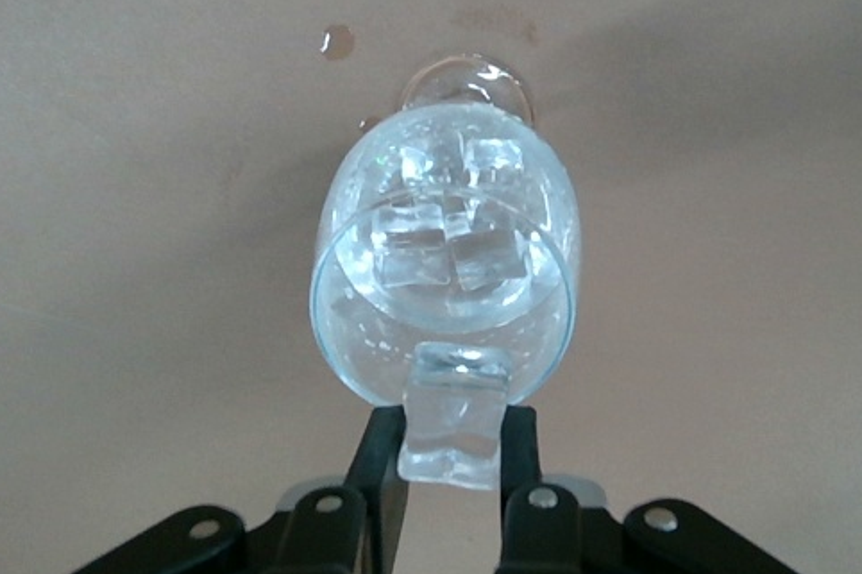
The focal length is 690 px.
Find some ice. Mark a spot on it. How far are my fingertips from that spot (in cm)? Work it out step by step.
Where the fingertips would meet: pixel (452, 444), depth ≈ 16.4 cm
Ice: pixel (455, 394), depth ≈ 15.7 cm
Ahead = object depth - fingertip depth = 15.7 - 16.4 = -0.7 cm
Right of the fingertips ≈ 0.1 cm
Down from the fingertips ≈ -1.4 cm
Straight-line distance = √(ahead² + right² + down²) = √((-0.7)² + 0.1² + (-1.4)²) = 1.6 cm
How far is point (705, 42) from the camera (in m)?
0.336
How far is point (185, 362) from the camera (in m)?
0.392
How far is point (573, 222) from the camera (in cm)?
19.5
